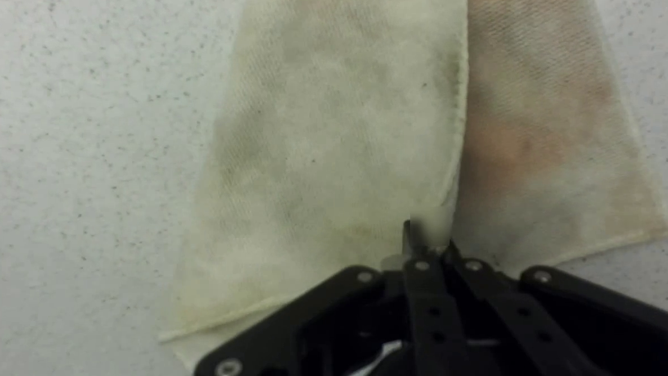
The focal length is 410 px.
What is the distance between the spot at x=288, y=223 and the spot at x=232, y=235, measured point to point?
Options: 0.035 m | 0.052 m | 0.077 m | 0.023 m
0.035 m
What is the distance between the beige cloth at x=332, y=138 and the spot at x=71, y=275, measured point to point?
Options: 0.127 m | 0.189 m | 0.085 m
0.189 m
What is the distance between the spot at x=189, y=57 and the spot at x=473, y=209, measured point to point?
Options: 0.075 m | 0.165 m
0.165 m
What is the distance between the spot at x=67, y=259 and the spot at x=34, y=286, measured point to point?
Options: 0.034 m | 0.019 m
0.034 m
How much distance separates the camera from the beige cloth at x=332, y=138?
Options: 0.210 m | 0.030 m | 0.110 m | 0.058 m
0.210 m
